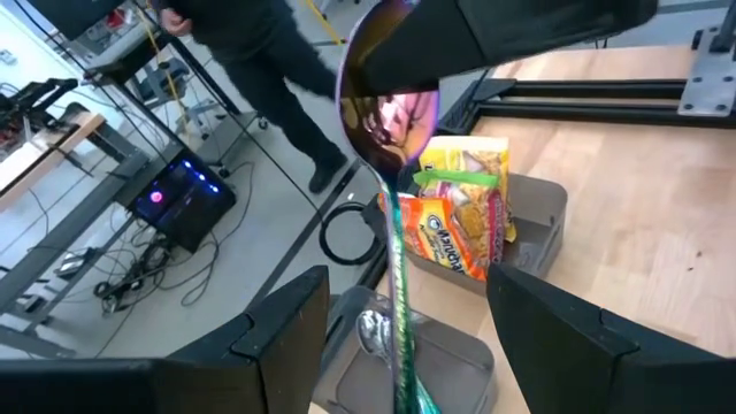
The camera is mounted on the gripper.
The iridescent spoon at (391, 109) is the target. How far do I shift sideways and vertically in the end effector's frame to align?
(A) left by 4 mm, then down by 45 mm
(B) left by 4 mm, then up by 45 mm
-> (B)
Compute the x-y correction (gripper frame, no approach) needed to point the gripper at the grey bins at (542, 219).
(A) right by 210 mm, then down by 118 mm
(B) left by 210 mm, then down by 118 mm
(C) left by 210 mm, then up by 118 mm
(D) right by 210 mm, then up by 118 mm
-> (A)
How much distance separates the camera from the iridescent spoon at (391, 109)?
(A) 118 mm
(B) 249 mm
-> (A)
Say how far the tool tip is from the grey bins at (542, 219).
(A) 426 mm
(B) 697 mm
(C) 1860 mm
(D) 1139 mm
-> (A)
